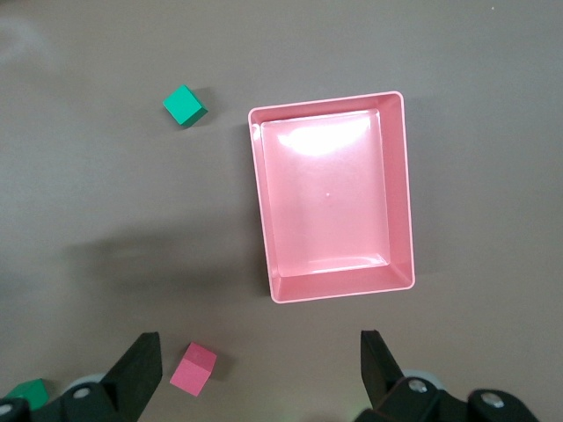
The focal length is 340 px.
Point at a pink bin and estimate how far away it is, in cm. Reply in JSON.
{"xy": [401, 193], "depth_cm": 56.6}
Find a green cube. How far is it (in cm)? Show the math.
Location: (185, 105)
Edges: (172, 92), (196, 121)
Size in pixels = √((196 - 172)² + (121 - 92)²) = 38 px
Real size ≈ 6.2 cm
Distance = focal length × real size / size in pixels = 340 × 6.2 / 38 = 55.5 cm
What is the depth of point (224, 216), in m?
0.649
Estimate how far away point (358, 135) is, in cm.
62.0
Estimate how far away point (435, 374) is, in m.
0.691
